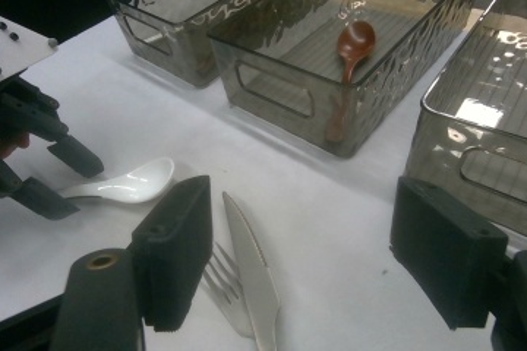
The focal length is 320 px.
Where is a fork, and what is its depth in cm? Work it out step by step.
Location: (223, 281)
Edges: (215, 252), (236, 331)
Apparent size = sqrt((236 - 215)^2 + (331 - 252)^2) = 82 px
Physical size ≈ 5.7 cm
Distance = focal length * physical size / apparent size = 320 * 5.7 / 82 = 22.2 cm
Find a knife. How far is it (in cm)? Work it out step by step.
Location: (255, 274)
Edges: (239, 274), (267, 267)
Apparent size = sqrt((267 - 239)^2 + (274 - 267)^2) = 29 px
Physical size ≈ 2.0 cm
Distance = focal length * physical size / apparent size = 320 * 2.0 / 29 = 22.1 cm
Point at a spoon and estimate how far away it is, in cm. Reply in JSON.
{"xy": [135, 187], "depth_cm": 27.4}
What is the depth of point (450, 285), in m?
0.074
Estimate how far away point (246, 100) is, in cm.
30.8
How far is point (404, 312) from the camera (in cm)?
19.3
